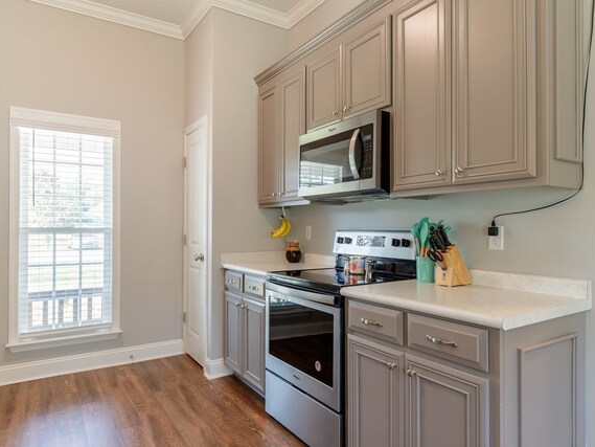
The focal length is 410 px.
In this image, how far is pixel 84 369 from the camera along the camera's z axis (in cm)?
342

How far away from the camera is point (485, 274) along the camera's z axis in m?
2.04

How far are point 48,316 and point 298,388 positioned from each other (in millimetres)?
2223

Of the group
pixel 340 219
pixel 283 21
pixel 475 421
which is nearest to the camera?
pixel 475 421

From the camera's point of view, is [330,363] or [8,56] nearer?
[330,363]

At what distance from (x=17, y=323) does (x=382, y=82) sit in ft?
10.4

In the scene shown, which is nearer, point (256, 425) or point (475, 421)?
point (475, 421)

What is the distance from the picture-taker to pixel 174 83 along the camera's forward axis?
12.6ft

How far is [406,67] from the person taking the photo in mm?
2074

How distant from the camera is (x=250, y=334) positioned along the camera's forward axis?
2.89m

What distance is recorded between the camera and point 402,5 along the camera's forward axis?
211 centimetres

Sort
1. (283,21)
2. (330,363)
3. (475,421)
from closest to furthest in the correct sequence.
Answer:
(475,421), (330,363), (283,21)

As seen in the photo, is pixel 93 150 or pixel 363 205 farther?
pixel 93 150

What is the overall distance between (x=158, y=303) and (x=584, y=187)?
10.9 feet

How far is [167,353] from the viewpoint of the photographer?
3.78m

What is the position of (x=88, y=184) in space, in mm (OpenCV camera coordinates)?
(-1742, -322, 3446)

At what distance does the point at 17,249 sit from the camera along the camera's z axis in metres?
3.16

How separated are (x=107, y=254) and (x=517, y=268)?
3108 millimetres

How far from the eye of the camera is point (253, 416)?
2616mm

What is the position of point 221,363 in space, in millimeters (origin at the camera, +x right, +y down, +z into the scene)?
(-607, 1113, 3284)

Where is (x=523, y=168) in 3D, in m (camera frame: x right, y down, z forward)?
(0.86, -0.21, 1.57)

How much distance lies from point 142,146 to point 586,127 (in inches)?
128

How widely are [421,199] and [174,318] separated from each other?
259cm
